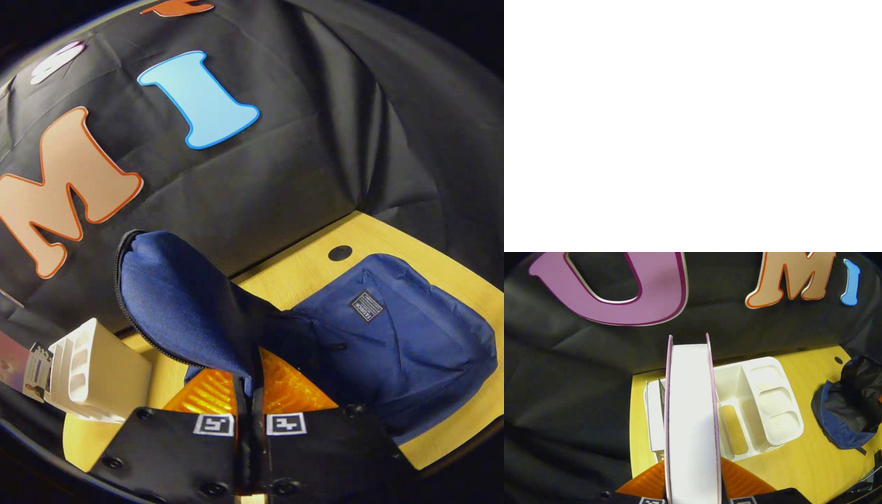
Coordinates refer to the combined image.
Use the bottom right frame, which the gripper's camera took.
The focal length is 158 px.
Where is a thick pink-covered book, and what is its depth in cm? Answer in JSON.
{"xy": [692, 431], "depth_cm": 10.6}
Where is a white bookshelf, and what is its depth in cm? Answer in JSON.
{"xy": [747, 407], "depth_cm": 40.0}
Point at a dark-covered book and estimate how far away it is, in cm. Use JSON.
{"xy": [655, 419], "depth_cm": 25.9}
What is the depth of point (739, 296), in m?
0.270
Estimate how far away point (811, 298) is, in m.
0.286
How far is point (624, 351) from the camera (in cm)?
38.0
